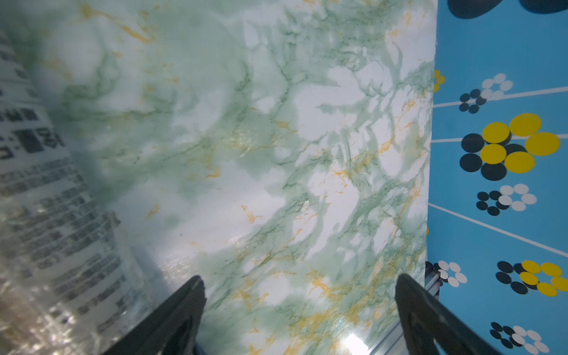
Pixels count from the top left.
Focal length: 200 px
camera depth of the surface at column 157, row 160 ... 11.5cm
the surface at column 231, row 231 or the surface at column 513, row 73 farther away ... the surface at column 513, row 73
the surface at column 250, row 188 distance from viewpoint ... 14.9cm
